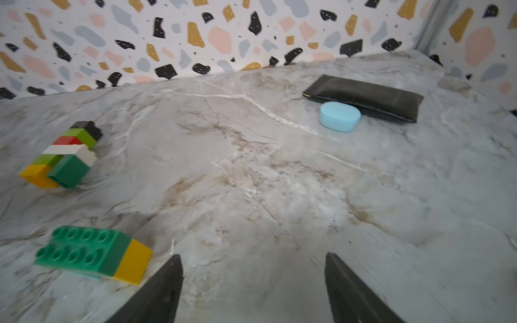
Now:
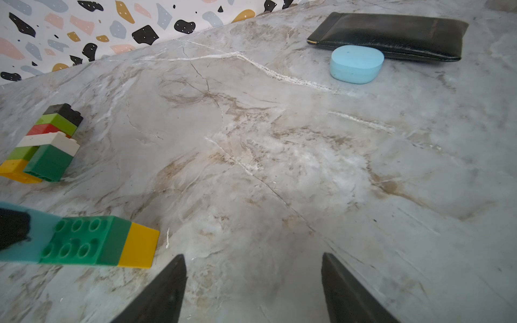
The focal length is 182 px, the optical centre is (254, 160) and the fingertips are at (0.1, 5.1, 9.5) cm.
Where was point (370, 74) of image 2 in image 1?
[350, 125]
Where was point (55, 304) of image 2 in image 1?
[59, 300]
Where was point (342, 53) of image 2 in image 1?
[329, 107]
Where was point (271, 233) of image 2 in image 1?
[264, 247]
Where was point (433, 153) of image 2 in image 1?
[396, 192]
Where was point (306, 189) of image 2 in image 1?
[295, 212]
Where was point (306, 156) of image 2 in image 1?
[297, 185]
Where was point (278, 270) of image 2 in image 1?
[269, 279]
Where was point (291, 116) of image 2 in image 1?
[286, 152]
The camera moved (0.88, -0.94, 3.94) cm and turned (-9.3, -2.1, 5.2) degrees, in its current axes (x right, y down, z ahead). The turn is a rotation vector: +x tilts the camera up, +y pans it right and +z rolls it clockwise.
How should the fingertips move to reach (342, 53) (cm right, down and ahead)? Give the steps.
Match in image 1: (329, 107)
Lens distortion: small, but non-square pixels can throw off triangulation
Depth ~ 22.7 cm
Right of the camera ~ 11.0 cm
Down from the camera ~ -12.4 cm
Offset = (right, down, depth) - fingertips = (11.0, -12.4, 22.7) - (0.1, 5.1, 9.5) = (10.9, -17.5, 13.2) cm
Between the fingers? no
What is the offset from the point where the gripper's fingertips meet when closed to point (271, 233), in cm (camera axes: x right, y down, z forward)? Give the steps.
Match in image 1: (264, 247)
Lens distortion: small, but non-square pixels can throw off triangulation
Depth ~ 16.5 cm
Right of the camera ~ 1.5 cm
Down from the camera ~ 6.2 cm
Offset = (right, down, depth) - fingertips = (1.5, 6.2, 16.5) - (0.1, 5.1, 9.5) = (1.4, 1.1, 7.0) cm
Between the fingers? no
